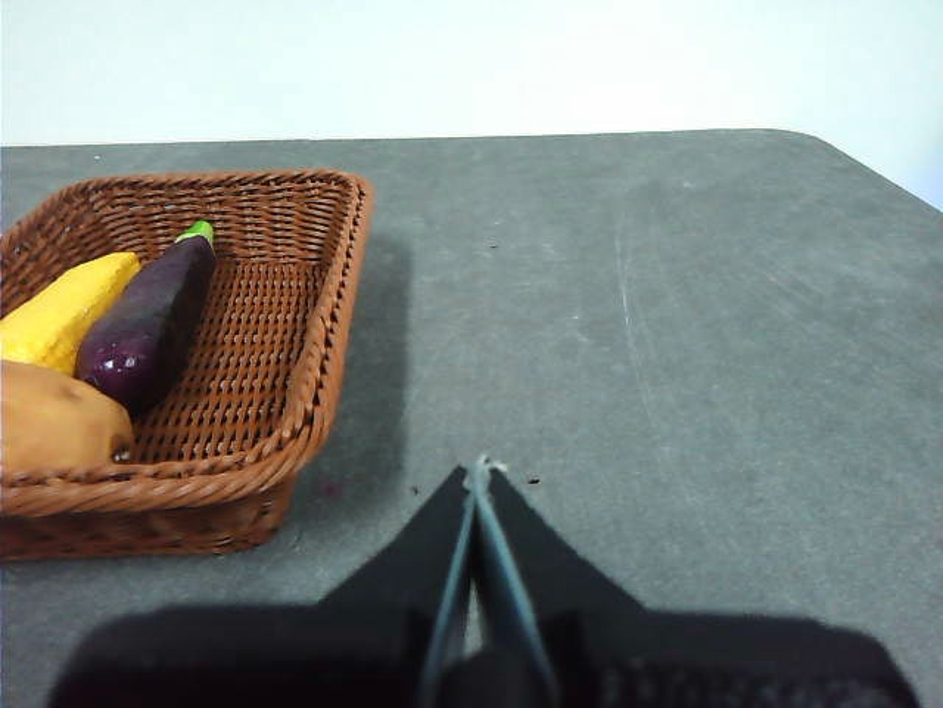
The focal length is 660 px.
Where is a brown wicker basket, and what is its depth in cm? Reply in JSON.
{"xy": [204, 487], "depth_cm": 21.4}
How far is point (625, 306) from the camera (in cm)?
42.0
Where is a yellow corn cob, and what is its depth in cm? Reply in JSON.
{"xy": [44, 332], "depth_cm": 28.8}
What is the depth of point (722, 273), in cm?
45.6
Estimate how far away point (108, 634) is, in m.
0.054
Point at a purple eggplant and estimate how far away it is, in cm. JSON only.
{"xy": [133, 353], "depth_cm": 28.6}
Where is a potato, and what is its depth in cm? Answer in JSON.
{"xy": [61, 424], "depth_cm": 23.5}
